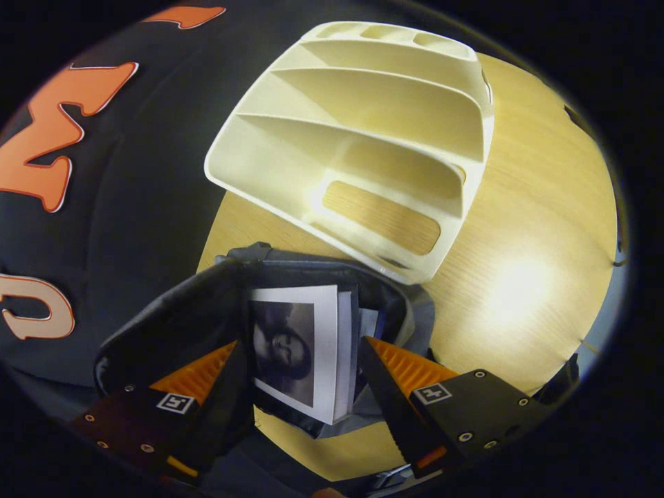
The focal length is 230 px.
(1) How far is the surface at x=423, y=375 located from the surface at x=390, y=245? Report lengths in mm.
Solution: Approx. 190 mm.
(2) Now determine: the surface at x=425, y=135 or the surface at x=209, y=381, which is farther from the camera?
Solution: The surface at x=425, y=135.
(3) What's the depth to the surface at x=297, y=172? Report lengths in mm.
Solution: Approx. 284 mm.
(4) Is it the surface at x=218, y=191 or the surface at x=423, y=375 that's closer to the camera?
Solution: The surface at x=423, y=375.
(5) In three-dimensional space, how far apart are the surface at x=209, y=381 and the surface at x=398, y=185? Report lengths in mm.
Solution: Approx. 279 mm.
(6) Depth estimate for the surface at x=398, y=185, please. Report lengths in mm.
Solution: Approx. 255 mm.
(7) Tell me the distance from the viewpoint to the surface at x=390, y=245. Report lengths in mm.
Solution: Approx. 259 mm.
(8) I need the actual distance from the surface at x=425, y=135 to the surface at x=297, y=172, not the on-screen one. Report lengths in mm.
Solution: Approx. 190 mm.
